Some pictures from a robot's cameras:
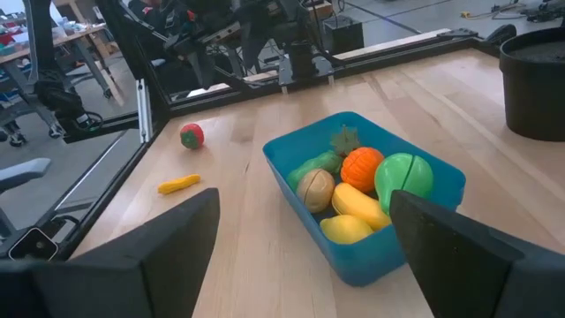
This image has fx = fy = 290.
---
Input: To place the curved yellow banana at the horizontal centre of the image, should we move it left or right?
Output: Right
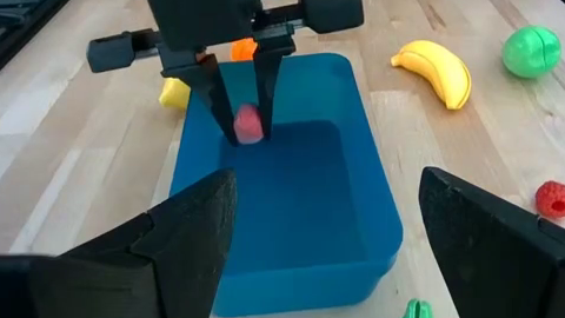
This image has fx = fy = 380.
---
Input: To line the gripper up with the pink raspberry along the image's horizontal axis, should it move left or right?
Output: Left
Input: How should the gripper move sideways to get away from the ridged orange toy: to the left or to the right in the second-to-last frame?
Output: Left
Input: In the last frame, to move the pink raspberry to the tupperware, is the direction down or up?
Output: Down
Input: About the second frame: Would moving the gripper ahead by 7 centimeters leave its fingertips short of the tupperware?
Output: Yes
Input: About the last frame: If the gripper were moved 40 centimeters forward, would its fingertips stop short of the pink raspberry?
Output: No
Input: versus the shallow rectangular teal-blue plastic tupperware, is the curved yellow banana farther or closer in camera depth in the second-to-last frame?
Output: Farther
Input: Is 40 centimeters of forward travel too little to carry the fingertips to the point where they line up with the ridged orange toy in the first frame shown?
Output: No
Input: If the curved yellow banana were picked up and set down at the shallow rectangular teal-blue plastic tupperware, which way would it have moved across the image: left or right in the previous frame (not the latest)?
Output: Right
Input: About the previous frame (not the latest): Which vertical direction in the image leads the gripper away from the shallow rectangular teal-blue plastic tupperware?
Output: Up
